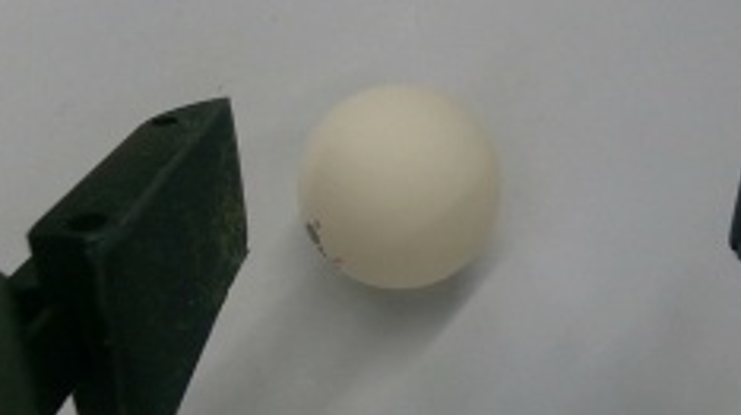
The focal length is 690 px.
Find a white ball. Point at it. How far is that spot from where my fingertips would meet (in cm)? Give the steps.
Where the fingertips would meet: at (476, 172), depth ≈ 10.8 cm
White ball: at (397, 185), depth ≈ 11.9 cm
Ahead = object depth - fingertip depth = 11.9 - 10.8 = 1.1 cm
Right of the fingertips ≈ -1.3 cm
Down from the fingertips ≈ 0.2 cm
Straight-line distance = √(ahead² + right² + down²) = √(1.1² + (-1.3)² + 0.2²) = 1.7 cm
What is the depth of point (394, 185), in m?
0.119
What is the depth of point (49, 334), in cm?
7.2
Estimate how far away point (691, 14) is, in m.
0.202
